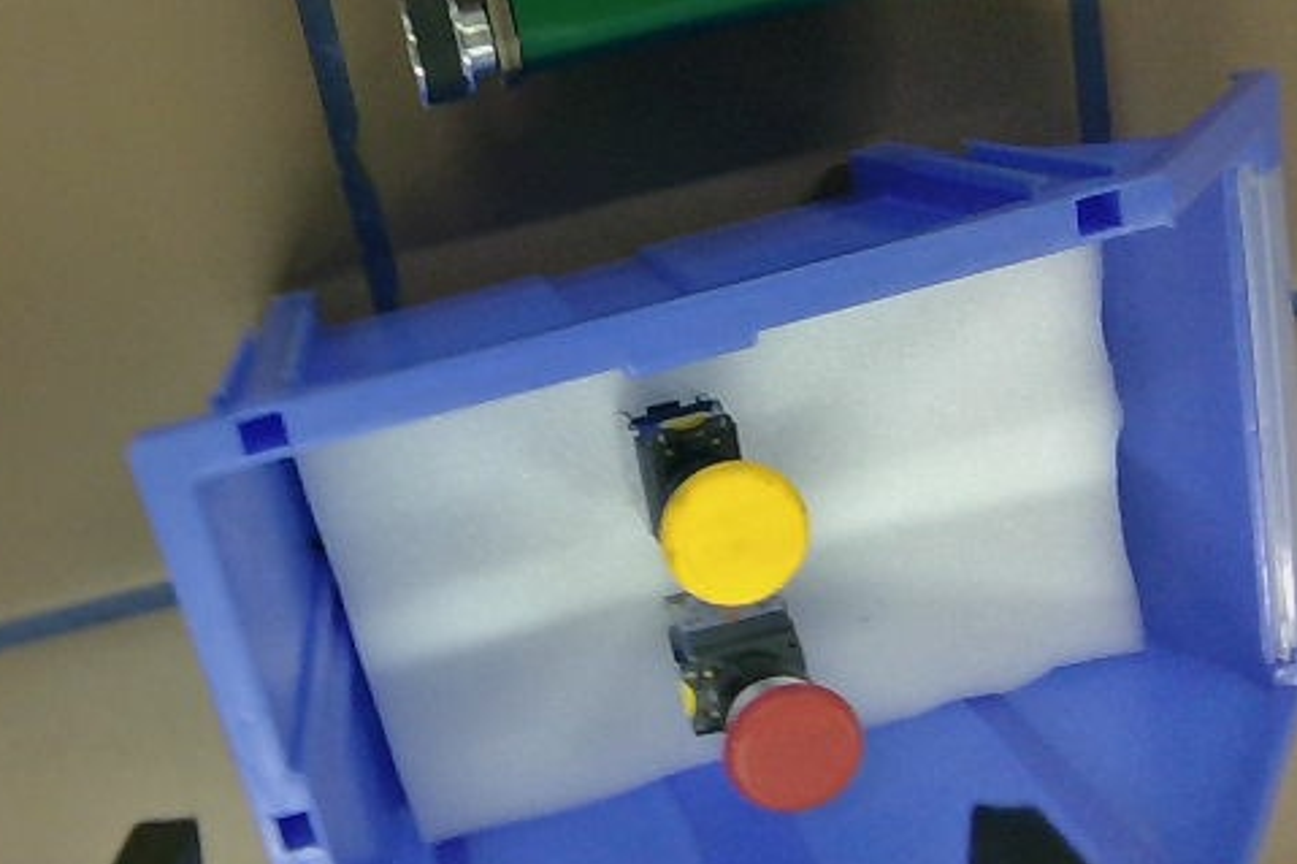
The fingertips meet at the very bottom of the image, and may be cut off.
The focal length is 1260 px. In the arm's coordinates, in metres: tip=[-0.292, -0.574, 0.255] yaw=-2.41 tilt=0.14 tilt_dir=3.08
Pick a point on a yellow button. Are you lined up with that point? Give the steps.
Yellow button: pixel (735, 524)
Going straight down, the gripper lands at: (448, 419)
Offset right in the image ~ 0.070 m
Offset up in the image ~ -0.015 m
Image right, in the arm's axes = (cos(yaw), sin(yaw)) = (cos(-2.41), sin(-2.41)) = (-0.744, -0.668)
Image up, in the arm's axes = (-sin(yaw), cos(yaw)) = (0.668, -0.744)
Move = offset right * image right + offset up * image up = 0.070 * (-0.744, -0.668) + (-0.015) * (0.668, -0.744) = (-0.062, -0.036) m
New position = tip + move = (-0.292, -0.574) + (-0.062, -0.036) = (-0.354, -0.610) m
Distance to move = sqrt((-0.062)**2 + (-0.036)**2) = 0.072 m
Lined up (within 0.02 m)? 0.072 >= 0.02, so no
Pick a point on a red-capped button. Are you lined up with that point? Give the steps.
Red-capped button: pixel (794, 740)
Going straight down, the gripper lands at: (448, 419)
Offset right in the image ~ 0.085 m
Offset up in the image ~ -0.075 m
Image right, in the arm's axes = (cos(yaw), sin(yaw)) = (cos(-2.41), sin(-2.41)) = (-0.744, -0.668)
Image up, in the arm's axes = (-sin(yaw), cos(yaw)) = (0.668, -0.744)
Move = offset right * image right + offset up * image up = 0.085 * (-0.744, -0.668) + (-0.075) * (0.668, -0.744) = (-0.113, -0.001) m
New position = tip + move = (-0.292, -0.574) + (-0.113, -0.001) = (-0.405, -0.575) m
Distance to move = sqrt((-0.113)**2 + (-0.001)**2) = 0.113 m
Lined up (within 0.02 m)? 0.113 >= 0.02, so no
